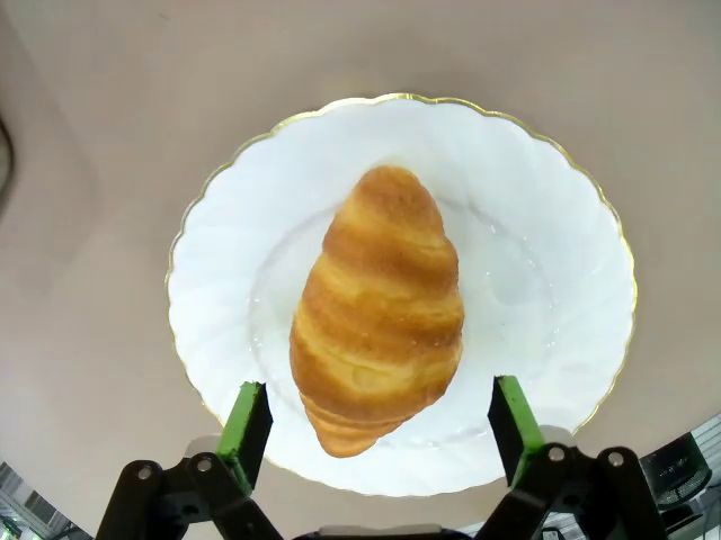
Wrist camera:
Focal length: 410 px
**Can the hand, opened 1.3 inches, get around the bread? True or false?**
false

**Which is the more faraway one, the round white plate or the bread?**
the round white plate

